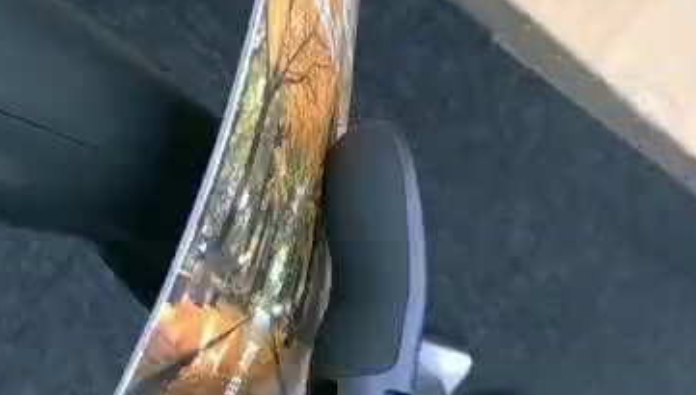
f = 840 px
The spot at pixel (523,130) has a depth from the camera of 1.2 m.
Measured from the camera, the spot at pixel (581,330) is 1.5 m away.
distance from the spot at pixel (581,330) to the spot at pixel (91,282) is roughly 0.9 m
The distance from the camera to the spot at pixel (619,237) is 1.4 m.
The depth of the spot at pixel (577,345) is 1.5 m.
